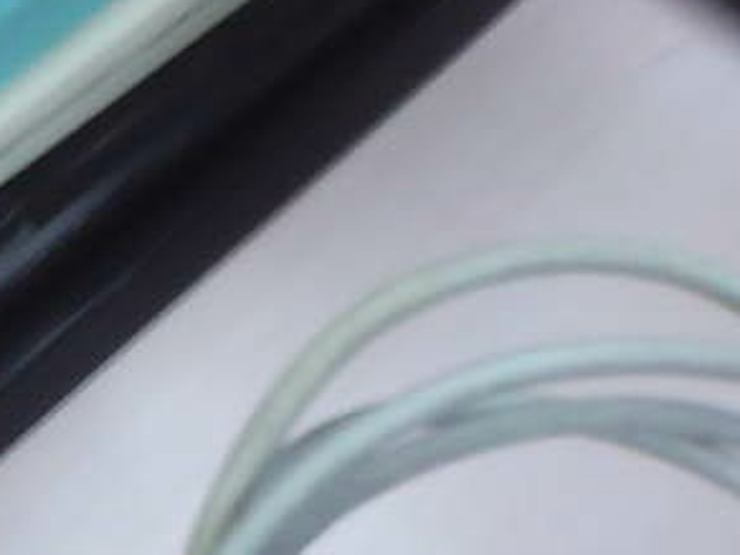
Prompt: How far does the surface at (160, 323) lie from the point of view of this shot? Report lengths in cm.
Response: 31.8 cm

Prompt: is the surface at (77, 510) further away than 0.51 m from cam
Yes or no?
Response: no

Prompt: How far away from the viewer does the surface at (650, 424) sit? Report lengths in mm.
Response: 119 mm

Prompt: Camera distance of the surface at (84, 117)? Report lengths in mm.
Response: 283 mm

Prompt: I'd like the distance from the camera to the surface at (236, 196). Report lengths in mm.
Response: 317 mm

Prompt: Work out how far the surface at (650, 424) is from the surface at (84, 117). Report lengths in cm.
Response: 20.0 cm

